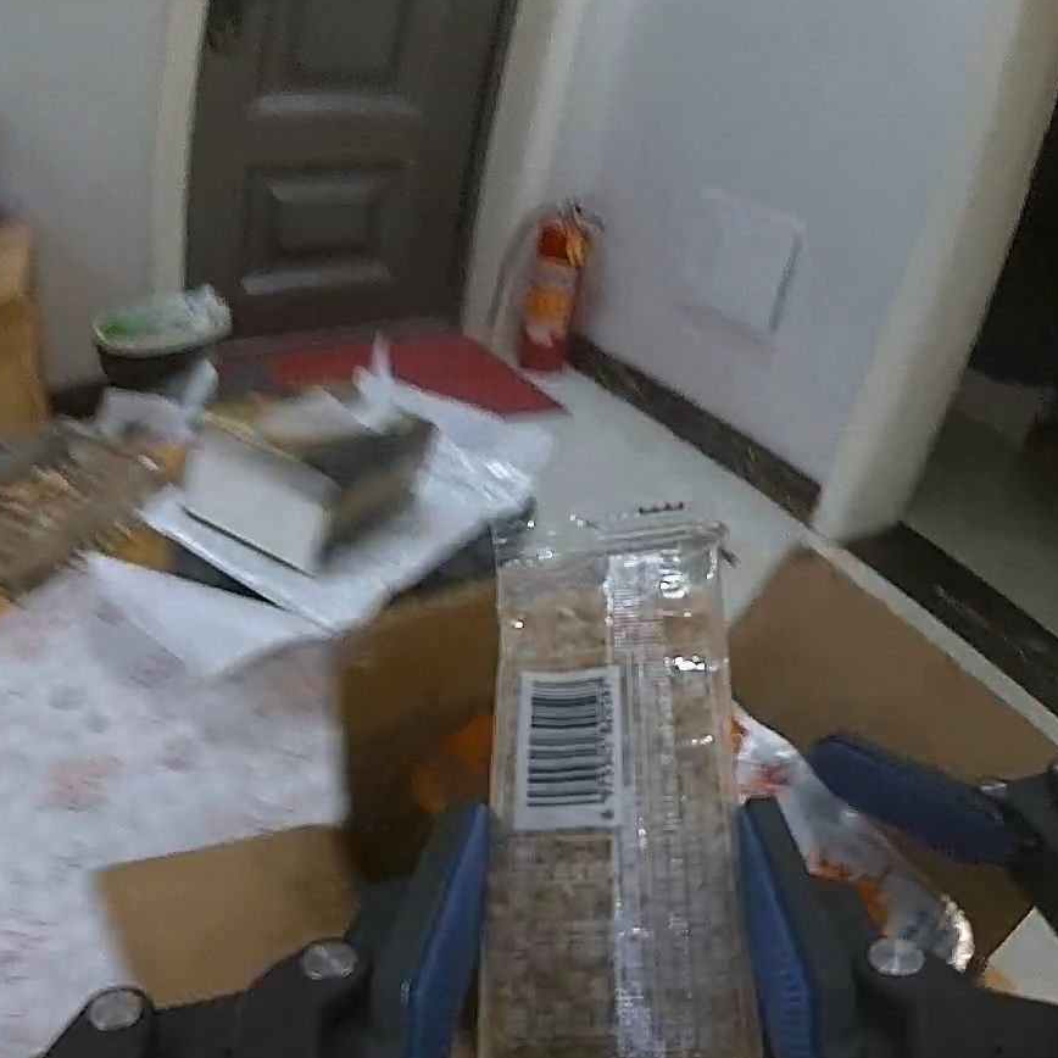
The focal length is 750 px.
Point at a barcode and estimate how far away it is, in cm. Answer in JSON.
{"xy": [569, 720], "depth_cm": 13.0}
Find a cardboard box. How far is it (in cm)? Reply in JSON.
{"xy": [820, 653], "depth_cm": 25.4}
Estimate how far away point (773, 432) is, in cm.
167.4
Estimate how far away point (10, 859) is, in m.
0.25
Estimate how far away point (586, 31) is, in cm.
155.0
